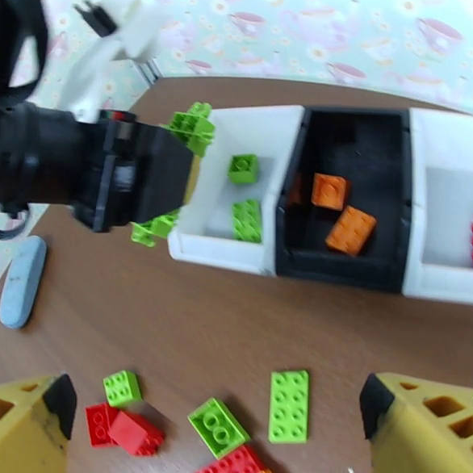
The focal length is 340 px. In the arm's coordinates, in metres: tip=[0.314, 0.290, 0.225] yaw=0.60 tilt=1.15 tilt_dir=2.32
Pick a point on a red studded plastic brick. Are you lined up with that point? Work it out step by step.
Red studded plastic brick: pixel (241, 460)
Going straight down, the gripper lands at: (306, 427)
Gap right in the image ≈ -0.055 m
Gap up in the image ≈ -0.025 m
Image right, in the arm's axes = (cos(yaw), sin(yaw)) = (cos(0.60), sin(0.60)) = (0.825, 0.565)
Image up, in the arm's axes = (-sin(yaw), cos(yaw)) = (-0.565, 0.825)
Move = gap right × image right + gap up × image up = -0.055 × (0.825, 0.565) + (-0.025) × (-0.565, 0.825) = (-0.031, -0.052) m
Target = tip + move = (0.314, 0.290) + (-0.031, -0.052) = (0.283, 0.238) m
Distance to move = √((-0.031)² + (-0.052)²) = 0.061 m
Lined up (within 0.02 m)? 0.061 ≥ 0.02, so no
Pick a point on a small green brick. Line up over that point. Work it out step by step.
Small green brick: pixel (214, 422)
Going straight down, the gripper lands at: (306, 427)
Gap right in the image ≈ -0.081 m
Gap up in the image ≈ 0.012 m
Image right, in the arm's axes = (cos(yaw), sin(yaw)) = (cos(0.60), sin(0.60)) = (0.825, 0.565)
Image up, in the arm's axes = (-sin(yaw), cos(yaw)) = (-0.565, 0.825)
Move = gap right × image right + gap up × image up = -0.081 × (0.825, 0.565) + 0.012 × (-0.565, 0.825) = (-0.074, -0.036) m
Target = tip + move = (0.314, 0.290) + (-0.074, -0.036) = (0.240, 0.254) m
Distance to move = √((-0.074)² + (-0.036)²) = 0.082 m
Lined up before the move (within 0.02 m)? 0.082 ≥ 0.02, so no
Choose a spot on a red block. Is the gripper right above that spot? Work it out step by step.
Red block: pixel (133, 433)
Going straight down, the gripper lands at: (306, 427)
Gap right in the image ≈ -0.157 m
Gap up in the image ≈ -0.003 m
Image right, in the arm's axes = (cos(yaw), sin(yaw)) = (cos(0.60), sin(0.60)) = (0.825, 0.565)
Image up, in the arm's axes = (-sin(yaw), cos(yaw)) = (-0.565, 0.825)
Move = gap right × image right + gap up × image up = -0.157 × (0.825, 0.565) + (-0.003) × (-0.565, 0.825) = (-0.128, -0.091) m
Target = tip + move = (0.314, 0.290) + (-0.128, -0.091) = (0.186, 0.199) m
Distance to move = √((-0.128)² + (-0.091)²) = 0.157 m
Lined up (within 0.02 m)? 0.157 ≥ 0.02, so no
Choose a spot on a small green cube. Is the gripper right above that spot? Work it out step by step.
Small green cube: pixel (243, 167)
Going straight down, the gripper lands at: (306, 427)
Gap right in the image ≈ -0.037 m
Gap up in the image ≈ 0.292 m
Image right, in the arm's axes = (cos(yaw), sin(yaw)) = (cos(0.60), sin(0.60)) = (0.825, 0.565)
Image up, in the arm's axes = (-sin(yaw), cos(yaw)) = (-0.565, 0.825)
Move = gap right × image right + gap up × image up = -0.037 × (0.825, 0.565) + 0.292 × (-0.565, 0.825) = (-0.196, 0.220) m
Target = tip + move = (0.314, 0.290) + (-0.196, 0.220) = (0.118, 0.510) m
Distance to move = √((-0.196)² + 0.220²) = 0.295 m
Lined up (within 0.02 m)? 0.295 ≥ 0.02, so no
